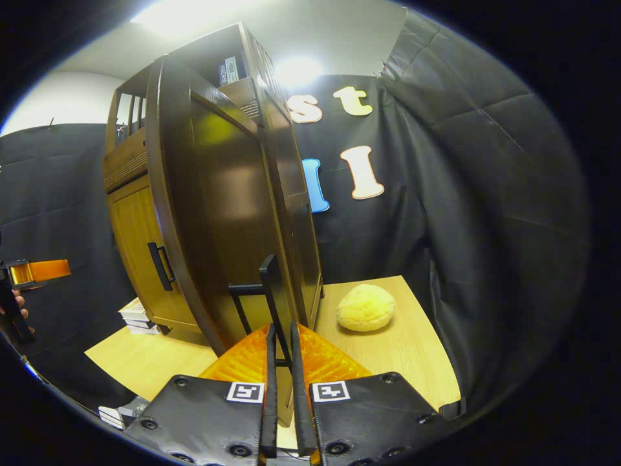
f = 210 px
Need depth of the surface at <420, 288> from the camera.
966 millimeters

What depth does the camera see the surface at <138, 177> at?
373 millimeters

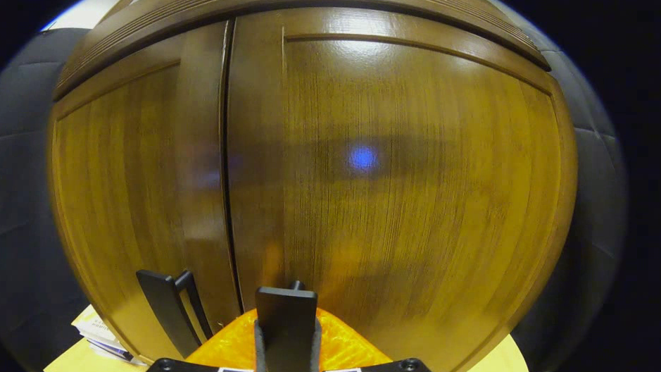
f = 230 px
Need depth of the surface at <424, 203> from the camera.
137 millimeters

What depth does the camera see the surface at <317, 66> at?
119 millimeters

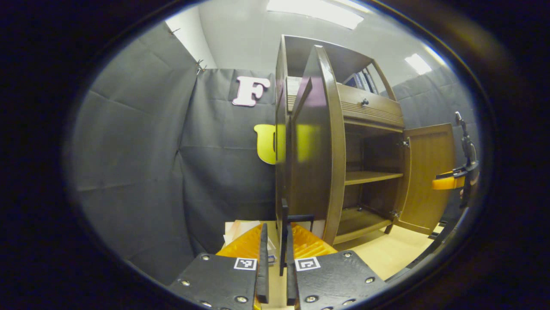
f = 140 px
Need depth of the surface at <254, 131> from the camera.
900 millimeters

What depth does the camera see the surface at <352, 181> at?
378 millimeters

